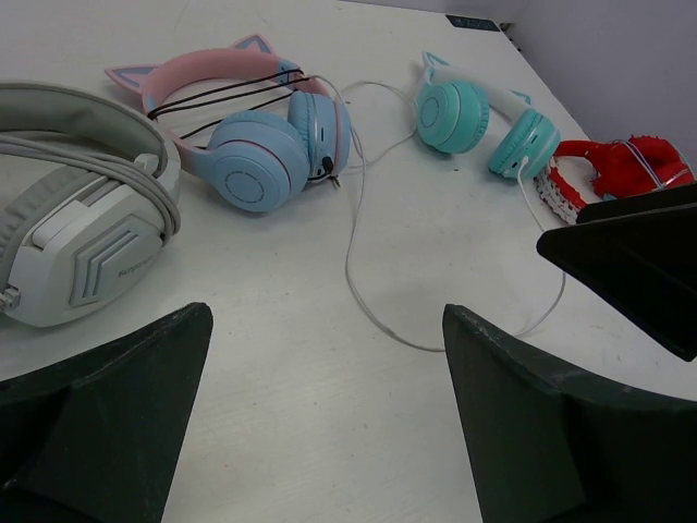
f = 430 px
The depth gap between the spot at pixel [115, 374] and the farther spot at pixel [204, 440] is 193 mm.
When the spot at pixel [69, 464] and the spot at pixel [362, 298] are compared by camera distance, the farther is the spot at pixel [362, 298].
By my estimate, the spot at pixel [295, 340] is 338 mm from the camera.
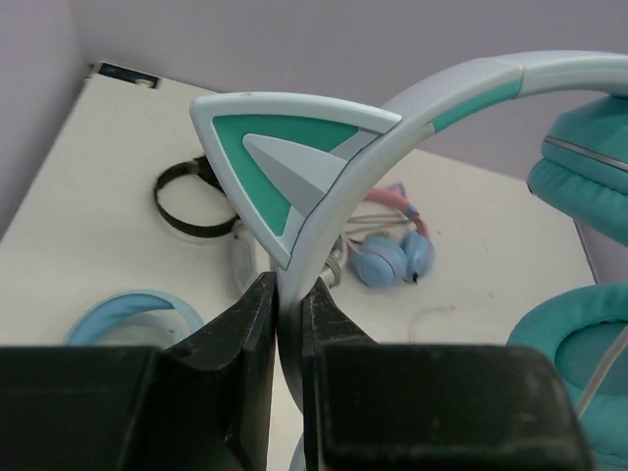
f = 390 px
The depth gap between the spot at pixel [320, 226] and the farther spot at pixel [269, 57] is 608 mm.
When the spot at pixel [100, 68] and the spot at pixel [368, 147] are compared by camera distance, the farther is the spot at pixel [100, 68].
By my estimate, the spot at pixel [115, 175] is 618 mm from the camera.
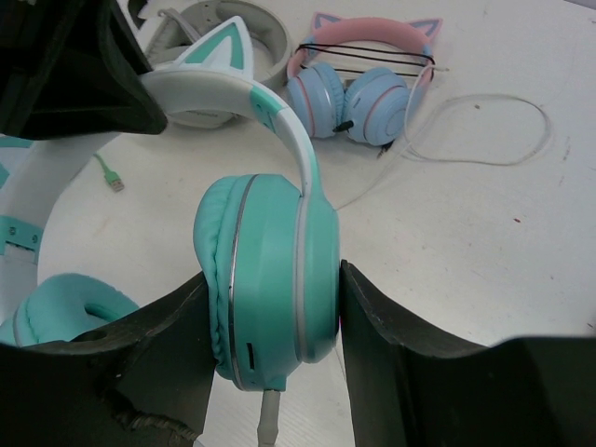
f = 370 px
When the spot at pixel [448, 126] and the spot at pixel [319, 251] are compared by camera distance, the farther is the spot at pixel [448, 126].
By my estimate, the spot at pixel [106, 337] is 72 mm from the camera.
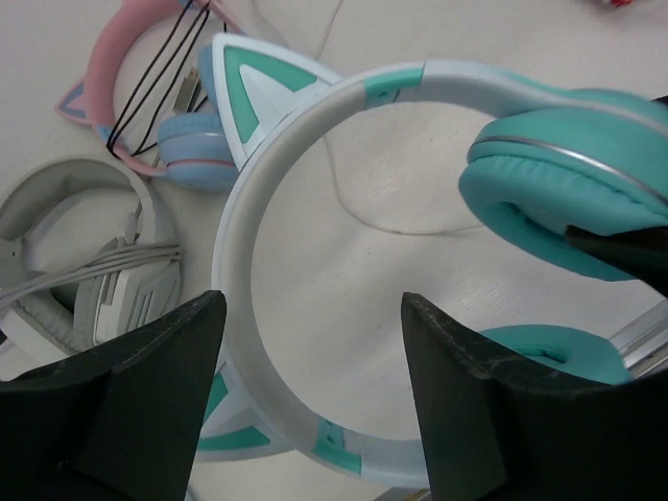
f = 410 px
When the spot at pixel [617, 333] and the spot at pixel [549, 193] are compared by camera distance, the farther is the spot at pixel [617, 333].
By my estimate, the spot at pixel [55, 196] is 402 mm from the camera.
